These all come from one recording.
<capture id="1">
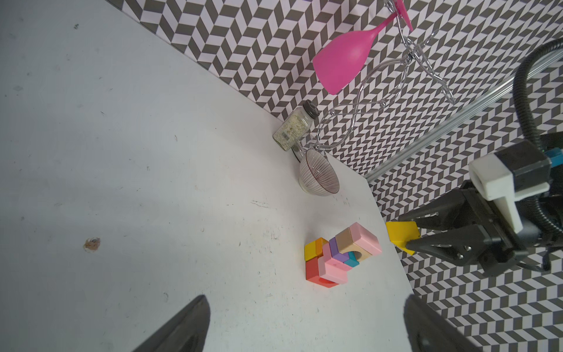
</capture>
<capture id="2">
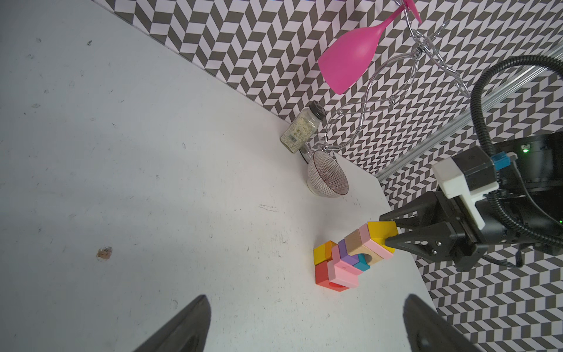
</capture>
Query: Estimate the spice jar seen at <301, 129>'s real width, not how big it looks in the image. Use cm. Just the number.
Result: 5.1
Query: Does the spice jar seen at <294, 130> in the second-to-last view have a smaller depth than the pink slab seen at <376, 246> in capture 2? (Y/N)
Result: N
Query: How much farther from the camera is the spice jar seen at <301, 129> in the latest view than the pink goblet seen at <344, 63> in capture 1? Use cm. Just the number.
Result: 6.8
